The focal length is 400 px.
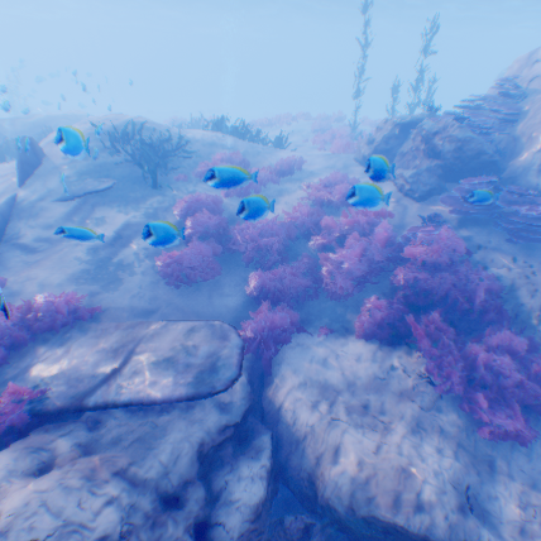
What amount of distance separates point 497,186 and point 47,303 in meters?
11.0

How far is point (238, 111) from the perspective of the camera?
62.9m

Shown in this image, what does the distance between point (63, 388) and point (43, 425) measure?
60cm

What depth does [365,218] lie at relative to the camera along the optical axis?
1071cm

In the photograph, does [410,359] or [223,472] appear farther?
[410,359]

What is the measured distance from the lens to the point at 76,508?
16.0ft

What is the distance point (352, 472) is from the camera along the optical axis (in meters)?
6.50

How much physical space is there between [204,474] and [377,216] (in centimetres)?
770

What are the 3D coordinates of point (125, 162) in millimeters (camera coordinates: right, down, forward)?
(-4674, -3497, 13073)

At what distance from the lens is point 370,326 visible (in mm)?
8813

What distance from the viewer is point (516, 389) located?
7402 millimetres

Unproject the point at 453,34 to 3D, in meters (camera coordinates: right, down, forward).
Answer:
(28.26, -36.51, 61.97)

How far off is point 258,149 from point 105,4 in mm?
52651

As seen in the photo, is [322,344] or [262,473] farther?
[322,344]

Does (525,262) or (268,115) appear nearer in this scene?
(525,262)

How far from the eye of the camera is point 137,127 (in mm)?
14612

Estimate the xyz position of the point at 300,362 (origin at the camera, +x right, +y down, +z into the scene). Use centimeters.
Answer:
(62, 190, 841)

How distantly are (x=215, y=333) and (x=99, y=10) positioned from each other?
232ft

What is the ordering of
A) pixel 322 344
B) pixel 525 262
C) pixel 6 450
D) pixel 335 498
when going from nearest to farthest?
pixel 6 450 → pixel 335 498 → pixel 322 344 → pixel 525 262

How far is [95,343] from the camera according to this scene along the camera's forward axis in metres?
7.23

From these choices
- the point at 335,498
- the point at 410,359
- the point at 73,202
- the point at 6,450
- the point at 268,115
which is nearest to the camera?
the point at 6,450

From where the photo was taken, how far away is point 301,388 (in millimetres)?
7932

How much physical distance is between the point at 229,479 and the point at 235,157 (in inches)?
456
